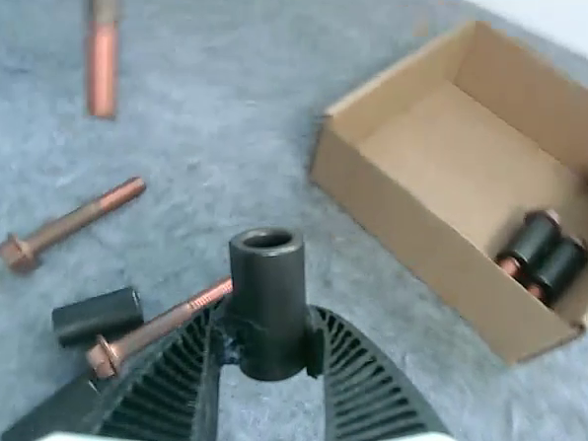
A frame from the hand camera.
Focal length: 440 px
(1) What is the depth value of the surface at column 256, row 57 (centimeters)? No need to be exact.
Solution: 32 cm
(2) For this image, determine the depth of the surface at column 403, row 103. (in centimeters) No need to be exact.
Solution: 29 cm
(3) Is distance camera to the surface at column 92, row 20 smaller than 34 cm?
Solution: yes
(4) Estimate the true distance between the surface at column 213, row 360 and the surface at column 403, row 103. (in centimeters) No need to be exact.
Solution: 24 cm
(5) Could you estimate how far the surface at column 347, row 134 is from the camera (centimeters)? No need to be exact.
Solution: 26 cm
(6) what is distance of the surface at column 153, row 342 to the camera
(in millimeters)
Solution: 195 mm
